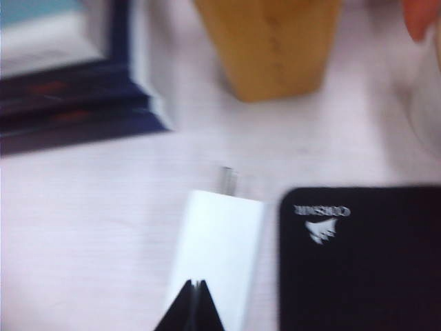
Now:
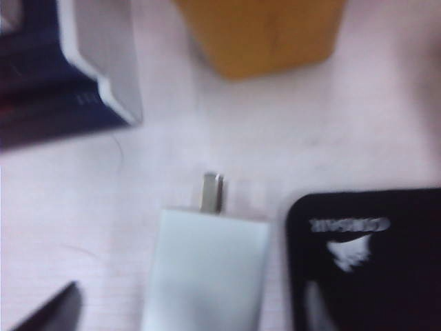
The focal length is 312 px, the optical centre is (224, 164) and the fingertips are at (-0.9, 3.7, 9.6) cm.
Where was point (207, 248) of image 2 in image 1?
[222, 216]
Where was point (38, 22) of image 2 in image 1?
[121, 55]
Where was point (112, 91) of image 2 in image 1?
[164, 107]
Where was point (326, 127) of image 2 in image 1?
[312, 141]
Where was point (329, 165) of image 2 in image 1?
[312, 168]
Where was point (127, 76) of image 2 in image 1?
[171, 95]
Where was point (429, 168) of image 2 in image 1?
[384, 173]
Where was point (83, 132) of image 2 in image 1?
[133, 134]
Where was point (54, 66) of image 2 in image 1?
[125, 86]
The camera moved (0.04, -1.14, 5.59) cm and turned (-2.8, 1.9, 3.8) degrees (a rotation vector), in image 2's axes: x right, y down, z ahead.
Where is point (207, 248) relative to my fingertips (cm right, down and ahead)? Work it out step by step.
Match in image 1: (222, 216)
Lens distortion: small
With the camera's turn undone = (222, 216) rotated by (2.8, -1.9, -3.8) degrees = (215, 201)
Disparity in y = 201 - 248 = -47 px
Pixels from centre = 201 - 164 = 37 px
Depth = (focal length × move down - pixels from centre × move ahead) / disparity = (312 × (-1.14) - 37 × 5.59) / (-47) = (-355.68 - 206.83) / (-47) = -562.51 / (-47) = 12.0 cm
Right of the camera = (x - centre x) × depth / focal length = (207 - 224) × 12.0 / 312 = -0.7 cm
Down from the camera = (y - centre y) × depth / focal length = (248 - 164) × 12.0 / 312 = 3.2 cm
Offset = (right, down, depth) - fingertips = (-0.7, 3.2, 12.0) - (-0.9, 3.7, 9.6) = (0.2, -0.5, 2.4) cm
If I closed now, would that point be between the fingertips? no
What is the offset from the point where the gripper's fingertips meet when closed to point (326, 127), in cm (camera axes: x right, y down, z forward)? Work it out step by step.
Match in image 1: (312, 141)
Lens distortion: small
With the camera's turn undone = (312, 141) rotated by (2.8, -1.9, -3.8) degrees = (299, 120)
Disparity in x = 299 - 326 = -27 px
Pixels from centre = 299 - 224 = 75 px
Depth = (focal length × move right - pixels from centre × move ahead) / disparity = (312 × 0.04 - 75 × 5.59) / (-27) = (12.48 - 419.25) / (-27) = -406.77 / (-27) = 15.1 cm
Right of the camera = (x - centre x) × depth / focal length = (326 - 224) × 15.1 / 312 = 4.9 cm
Down from the camera = (y - centre y) × depth / focal length = (127 - 164) × 15.1 / 312 = -1.8 cm
Offset = (right, down, depth) - fingertips = (4.9, -1.8, 15.1) - (-0.9, 3.7, 9.6) = (5.8, -5.5, 5.5) cm
If I closed now, would that point be between the fingertips? no
